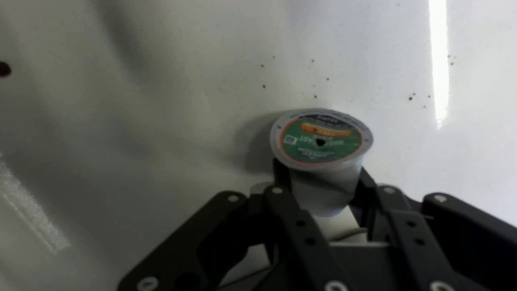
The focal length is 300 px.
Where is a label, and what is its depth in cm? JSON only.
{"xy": [320, 138], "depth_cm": 14.9}
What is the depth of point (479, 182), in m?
0.20
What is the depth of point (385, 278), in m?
0.08
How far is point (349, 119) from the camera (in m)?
0.16
